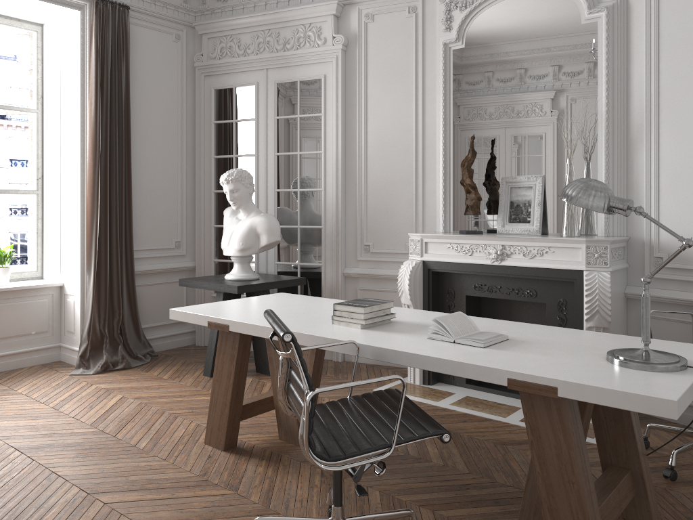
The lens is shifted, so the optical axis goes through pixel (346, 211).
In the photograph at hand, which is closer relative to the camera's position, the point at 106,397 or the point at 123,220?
the point at 106,397

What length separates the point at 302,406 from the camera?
2101mm

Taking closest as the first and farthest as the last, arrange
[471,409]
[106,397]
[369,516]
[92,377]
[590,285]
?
1. [369,516]
2. [590,285]
3. [471,409]
4. [106,397]
5. [92,377]

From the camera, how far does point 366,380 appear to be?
77.1 inches

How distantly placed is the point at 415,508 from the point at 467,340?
2.65 feet

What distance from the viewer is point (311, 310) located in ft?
11.2

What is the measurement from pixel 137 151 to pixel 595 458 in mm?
4377

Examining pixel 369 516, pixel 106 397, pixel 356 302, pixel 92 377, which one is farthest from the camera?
pixel 92 377

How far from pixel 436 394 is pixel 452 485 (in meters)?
1.42

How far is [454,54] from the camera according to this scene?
15.7ft

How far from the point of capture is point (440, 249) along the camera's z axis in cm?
444

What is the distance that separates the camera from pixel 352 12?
17.2 ft

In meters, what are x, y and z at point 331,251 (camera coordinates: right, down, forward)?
(-0.13, 0.35, 5.27)

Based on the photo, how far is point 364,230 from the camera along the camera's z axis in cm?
519

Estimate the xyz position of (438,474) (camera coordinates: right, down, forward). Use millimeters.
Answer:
(457, 1311, 2984)

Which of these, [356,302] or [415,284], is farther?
[415,284]

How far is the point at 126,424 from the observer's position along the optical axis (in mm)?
3678

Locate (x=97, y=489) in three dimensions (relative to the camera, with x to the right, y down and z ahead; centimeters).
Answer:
(-117, 131, 282)

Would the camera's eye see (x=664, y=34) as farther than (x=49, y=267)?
No

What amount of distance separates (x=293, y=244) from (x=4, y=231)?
4.60 metres

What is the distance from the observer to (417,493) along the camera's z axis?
2.79 m

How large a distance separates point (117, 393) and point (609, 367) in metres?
3.45

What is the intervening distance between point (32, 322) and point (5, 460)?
84.7 inches
